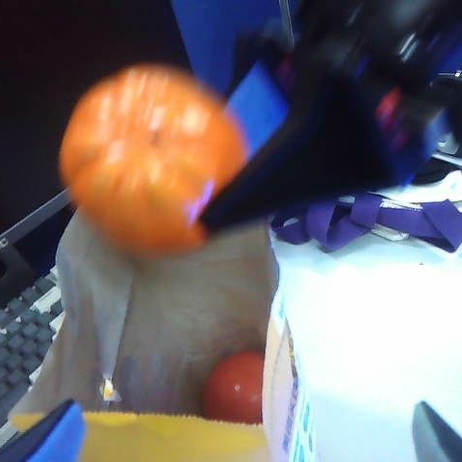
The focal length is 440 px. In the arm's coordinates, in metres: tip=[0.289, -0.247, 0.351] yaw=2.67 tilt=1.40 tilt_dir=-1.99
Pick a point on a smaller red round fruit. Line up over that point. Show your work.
Smaller red round fruit: pixel (236, 385)
Going straight down, the gripper lands: below the picture
Offset right in the picture: about -0.095 m
Offset up in the picture: about 0.148 m
Picture right, in the arm's axes = (cos(yaw), sin(yaw)) = (cos(2.67), sin(2.67)) = (-0.891, 0.454)
Picture up, in the arm's axes = (-sin(yaw), cos(yaw)) = (-0.454, -0.891)
Move = offset right * picture right + offset up * picture up = -0.095 * (-0.891, 0.454) + 0.148 * (-0.454, -0.891) = (0.017, -0.175) m
New position = tip + move = (0.289, -0.247) + (0.017, -0.175) = (0.306, -0.422) m
Length of the move = sqrt(0.017^2 + (-0.175)^2) = 0.176 m
Already lined up (within 0.02 m)? 0.176 >= 0.02, so no
